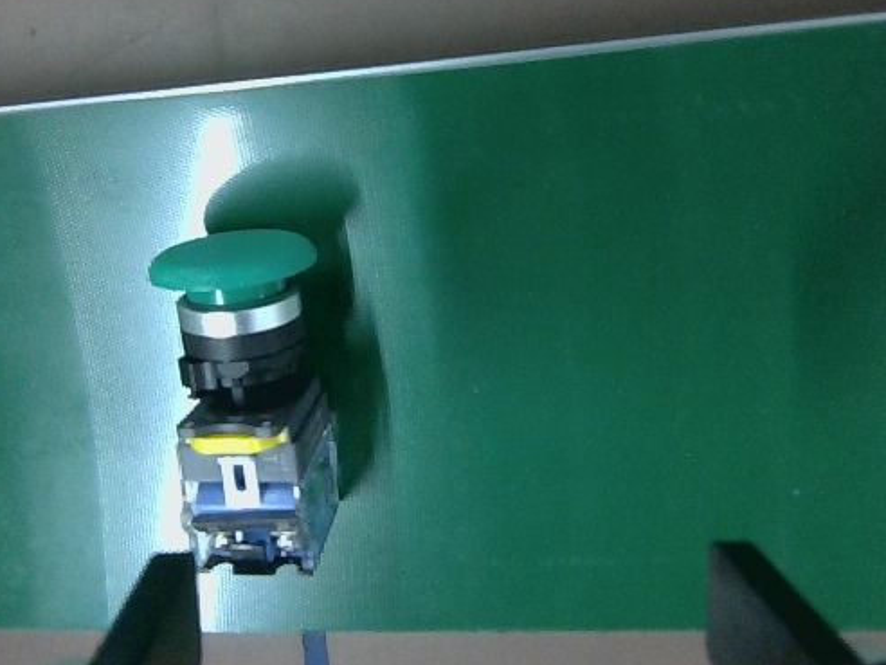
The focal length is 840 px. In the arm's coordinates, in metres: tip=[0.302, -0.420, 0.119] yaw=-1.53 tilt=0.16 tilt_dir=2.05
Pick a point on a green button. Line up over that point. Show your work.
Green button: at (240, 267)
Spot straight below the gripper: (463, 452)
Gap right in the picture ≈ -0.046 m
Gap up in the picture ≈ 0.053 m
Picture right, in the arm's axes = (cos(yaw), sin(yaw)) = (cos(-1.53), sin(-1.53)) = (0.041, -0.999)
Picture up, in the arm's axes = (-sin(yaw), cos(yaw)) = (0.999, 0.041)
Move = gap right * picture right + gap up * picture up = -0.046 * (0.041, -0.999) + 0.053 * (0.999, 0.041) = (0.051, 0.048) m
New position = tip + move = (0.302, -0.420) + (0.051, 0.048) = (0.353, -0.372) m
Distance to move = sqrt(0.051^2 + 0.048^2) = 0.070 m
Lined up before the move (within 0.02 m)? 0.070 >= 0.02, so no
